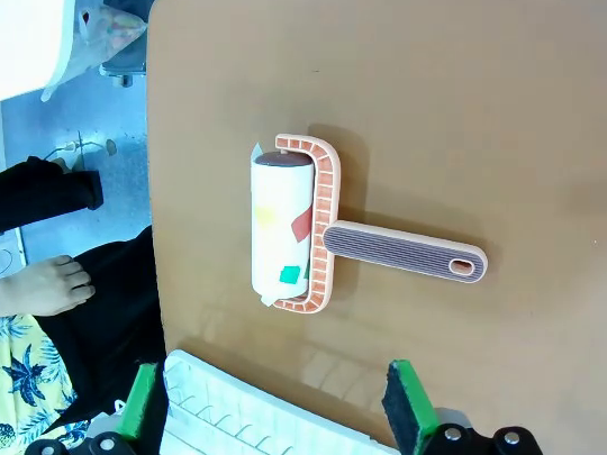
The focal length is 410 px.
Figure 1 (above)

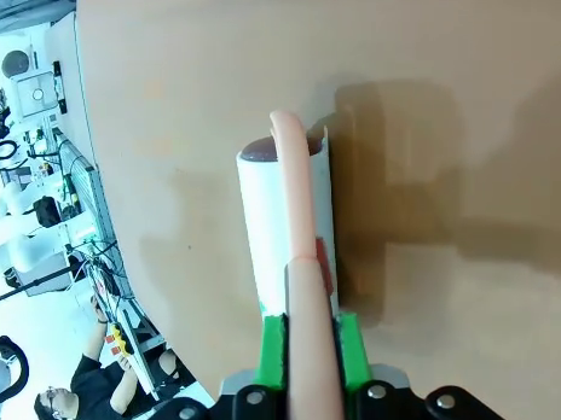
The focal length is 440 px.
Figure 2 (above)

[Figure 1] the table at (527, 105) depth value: 20.7 cm
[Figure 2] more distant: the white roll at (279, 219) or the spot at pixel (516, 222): the white roll at (279, 219)
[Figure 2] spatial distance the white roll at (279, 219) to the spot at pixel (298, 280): 3.1 cm
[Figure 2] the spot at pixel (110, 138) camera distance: 62.8 cm
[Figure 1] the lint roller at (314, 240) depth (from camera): 28.6 cm
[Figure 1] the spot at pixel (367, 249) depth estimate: 27.1 cm
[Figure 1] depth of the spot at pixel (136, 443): 9.0 cm
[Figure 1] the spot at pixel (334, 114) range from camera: 28.1 cm
